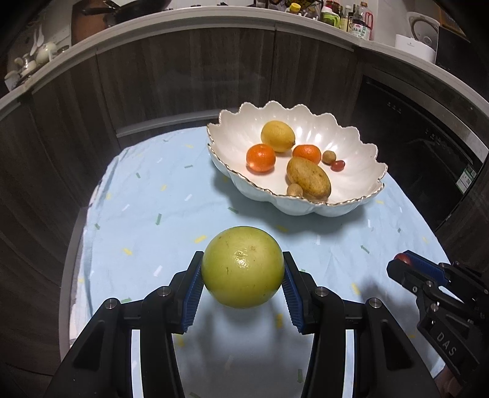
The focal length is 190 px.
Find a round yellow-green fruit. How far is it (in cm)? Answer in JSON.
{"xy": [243, 260], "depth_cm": 8.4}
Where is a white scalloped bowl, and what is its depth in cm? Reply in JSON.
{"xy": [355, 185], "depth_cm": 25.8}
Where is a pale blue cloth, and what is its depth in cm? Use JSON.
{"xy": [233, 353], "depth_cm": 13.3}
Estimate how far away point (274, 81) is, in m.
0.555
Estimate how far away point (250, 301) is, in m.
0.083
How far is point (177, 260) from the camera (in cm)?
19.3
